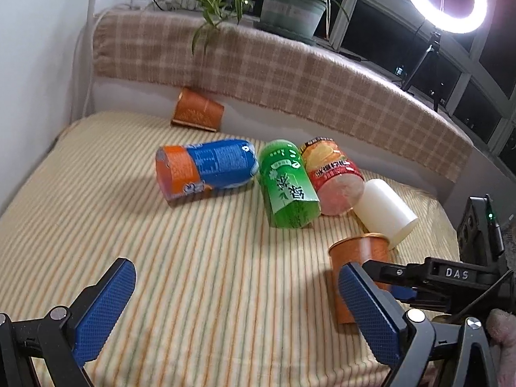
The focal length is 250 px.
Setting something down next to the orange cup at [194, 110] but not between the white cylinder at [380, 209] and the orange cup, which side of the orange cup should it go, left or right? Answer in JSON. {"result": "left"}
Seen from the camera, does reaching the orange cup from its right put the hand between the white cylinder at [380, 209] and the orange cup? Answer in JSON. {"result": "yes"}
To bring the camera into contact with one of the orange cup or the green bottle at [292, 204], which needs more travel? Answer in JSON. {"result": "the orange cup"}
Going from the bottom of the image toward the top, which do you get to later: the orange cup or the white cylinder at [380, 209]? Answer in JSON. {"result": "the orange cup"}
